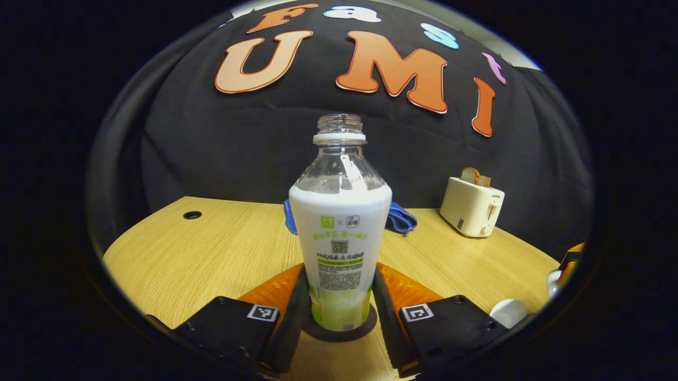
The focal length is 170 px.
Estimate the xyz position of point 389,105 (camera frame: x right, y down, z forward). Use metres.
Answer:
(0.135, -0.263, 0.378)

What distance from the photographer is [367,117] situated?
38.5 cm

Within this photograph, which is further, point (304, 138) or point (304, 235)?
point (304, 138)

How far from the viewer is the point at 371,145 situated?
0.41 metres

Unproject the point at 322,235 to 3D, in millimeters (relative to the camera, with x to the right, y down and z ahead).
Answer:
(-8, 24, 80)

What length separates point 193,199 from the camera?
15.29 inches

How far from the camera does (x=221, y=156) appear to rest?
1.242ft

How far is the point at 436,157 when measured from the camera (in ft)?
1.52

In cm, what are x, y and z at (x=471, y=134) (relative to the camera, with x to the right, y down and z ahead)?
(45.3, -22.8, 41.0)

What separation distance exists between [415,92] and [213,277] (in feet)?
2.08

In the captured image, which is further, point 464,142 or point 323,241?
point 464,142

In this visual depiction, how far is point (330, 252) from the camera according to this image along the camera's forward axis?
82mm

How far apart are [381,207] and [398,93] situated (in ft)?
1.47

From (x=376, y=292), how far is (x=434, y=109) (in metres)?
0.53

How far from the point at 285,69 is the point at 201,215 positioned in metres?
0.48

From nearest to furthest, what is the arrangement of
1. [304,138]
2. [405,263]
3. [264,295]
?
[264,295] → [405,263] → [304,138]

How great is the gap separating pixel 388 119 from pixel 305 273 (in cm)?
43.0

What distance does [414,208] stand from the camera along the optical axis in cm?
52.5

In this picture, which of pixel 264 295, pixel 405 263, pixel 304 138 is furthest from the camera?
pixel 304 138

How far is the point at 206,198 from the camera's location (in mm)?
418

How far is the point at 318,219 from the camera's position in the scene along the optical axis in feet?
0.25

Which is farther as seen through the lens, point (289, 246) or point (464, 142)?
point (464, 142)

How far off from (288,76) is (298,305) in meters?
0.49
